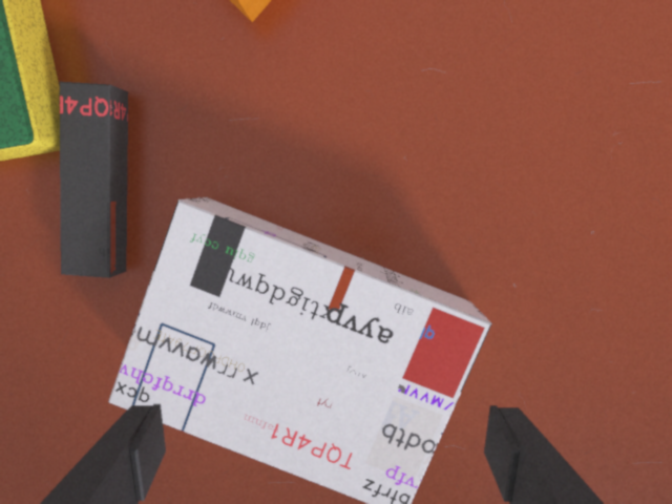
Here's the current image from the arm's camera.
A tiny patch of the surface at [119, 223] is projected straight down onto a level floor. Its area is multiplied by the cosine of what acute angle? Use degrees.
90
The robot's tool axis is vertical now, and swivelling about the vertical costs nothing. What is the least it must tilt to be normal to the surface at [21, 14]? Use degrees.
90
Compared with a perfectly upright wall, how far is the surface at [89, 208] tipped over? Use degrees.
90
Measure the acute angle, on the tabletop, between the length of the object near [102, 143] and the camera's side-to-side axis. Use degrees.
86
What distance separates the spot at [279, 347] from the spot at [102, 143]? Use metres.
0.125
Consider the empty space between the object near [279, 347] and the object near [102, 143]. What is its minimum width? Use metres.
0.026
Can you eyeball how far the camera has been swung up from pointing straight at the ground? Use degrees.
8
